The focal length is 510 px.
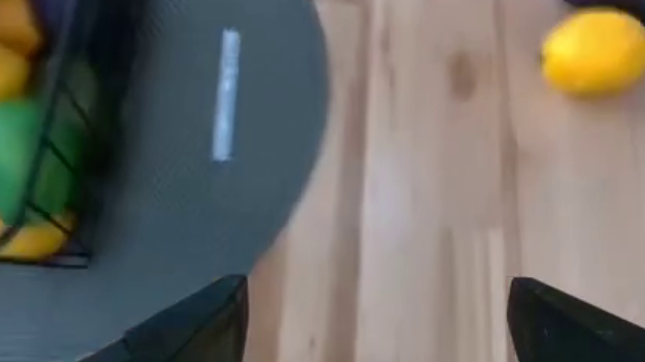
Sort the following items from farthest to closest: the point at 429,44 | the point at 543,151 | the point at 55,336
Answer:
1. the point at 429,44
2. the point at 543,151
3. the point at 55,336

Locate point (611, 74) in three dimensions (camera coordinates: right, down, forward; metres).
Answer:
(0.177, -0.065, 0.308)

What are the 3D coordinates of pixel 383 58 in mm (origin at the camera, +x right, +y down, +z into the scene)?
(42, -83, 352)

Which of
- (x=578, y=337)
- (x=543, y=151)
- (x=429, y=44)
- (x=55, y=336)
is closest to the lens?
(x=578, y=337)

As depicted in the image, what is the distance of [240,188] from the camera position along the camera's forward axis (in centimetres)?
32.1

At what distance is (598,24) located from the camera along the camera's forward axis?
12.09 inches

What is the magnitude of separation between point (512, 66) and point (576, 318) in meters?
0.297

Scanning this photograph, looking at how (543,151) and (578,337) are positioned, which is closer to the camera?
(578,337)

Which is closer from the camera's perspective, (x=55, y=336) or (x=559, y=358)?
(x=559, y=358)

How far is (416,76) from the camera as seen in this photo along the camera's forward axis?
1.136 feet

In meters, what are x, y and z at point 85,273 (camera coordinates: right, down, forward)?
(-0.141, 0.056, 0.305)

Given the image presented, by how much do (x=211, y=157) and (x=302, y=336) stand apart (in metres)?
0.126

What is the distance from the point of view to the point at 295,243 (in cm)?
30.8

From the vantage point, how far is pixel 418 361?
0.924 ft

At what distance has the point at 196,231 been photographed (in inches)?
12.28

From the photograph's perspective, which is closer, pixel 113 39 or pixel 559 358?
pixel 559 358

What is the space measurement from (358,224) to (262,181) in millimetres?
66

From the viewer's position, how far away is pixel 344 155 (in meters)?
0.327

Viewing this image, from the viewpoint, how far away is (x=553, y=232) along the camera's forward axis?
0.305m

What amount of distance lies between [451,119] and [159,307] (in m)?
0.216

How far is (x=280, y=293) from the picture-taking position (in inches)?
11.72

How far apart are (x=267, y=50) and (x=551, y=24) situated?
0.655ft

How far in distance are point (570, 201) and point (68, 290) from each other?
0.310 m
